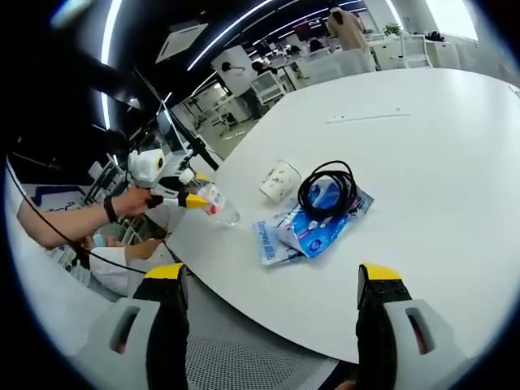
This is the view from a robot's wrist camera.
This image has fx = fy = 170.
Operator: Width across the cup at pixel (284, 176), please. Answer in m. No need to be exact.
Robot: 0.06 m
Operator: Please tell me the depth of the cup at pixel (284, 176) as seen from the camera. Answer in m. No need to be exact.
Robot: 0.36 m
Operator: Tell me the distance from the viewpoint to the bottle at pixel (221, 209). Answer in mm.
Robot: 369 mm
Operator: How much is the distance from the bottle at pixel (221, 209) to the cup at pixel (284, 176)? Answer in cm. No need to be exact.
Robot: 16 cm
